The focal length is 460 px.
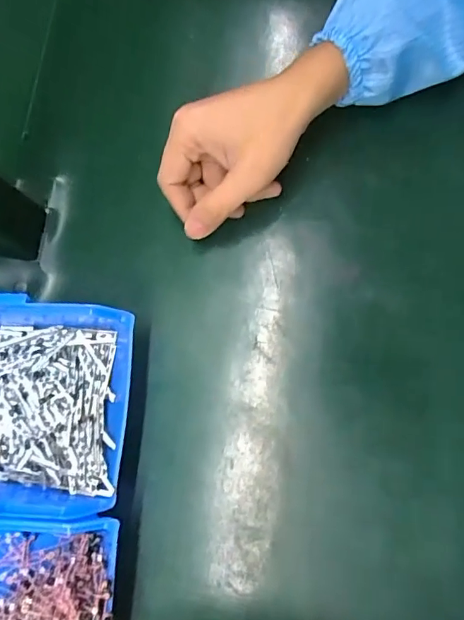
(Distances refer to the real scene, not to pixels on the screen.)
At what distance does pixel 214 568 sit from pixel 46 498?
11.7 cm

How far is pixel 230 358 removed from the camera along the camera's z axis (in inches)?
13.62

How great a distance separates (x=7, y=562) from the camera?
1.086 feet

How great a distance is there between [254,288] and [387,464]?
0.15 m

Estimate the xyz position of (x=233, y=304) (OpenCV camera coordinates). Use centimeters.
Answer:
(0.4, -0.6, 35.2)

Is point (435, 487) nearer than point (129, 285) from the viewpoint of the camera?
Yes

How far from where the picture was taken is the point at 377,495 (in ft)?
1.04

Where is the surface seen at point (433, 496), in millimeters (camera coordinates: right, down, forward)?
(136, 122, 310)

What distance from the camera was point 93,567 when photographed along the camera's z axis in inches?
11.83

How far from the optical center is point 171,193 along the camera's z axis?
1.088ft

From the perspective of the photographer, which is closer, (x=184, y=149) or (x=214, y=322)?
(x=184, y=149)

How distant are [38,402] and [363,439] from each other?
225 millimetres

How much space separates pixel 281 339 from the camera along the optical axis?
34.1cm

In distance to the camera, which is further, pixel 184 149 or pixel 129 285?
pixel 129 285

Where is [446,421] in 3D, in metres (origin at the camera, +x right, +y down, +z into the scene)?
(0.149, 0.075, 0.314)

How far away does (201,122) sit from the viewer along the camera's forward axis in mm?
303

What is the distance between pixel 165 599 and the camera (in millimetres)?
329

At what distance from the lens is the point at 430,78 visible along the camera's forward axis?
331 mm

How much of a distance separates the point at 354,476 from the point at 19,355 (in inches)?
9.87

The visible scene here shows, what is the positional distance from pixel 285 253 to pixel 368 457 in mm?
156

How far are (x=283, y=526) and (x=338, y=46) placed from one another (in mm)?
326
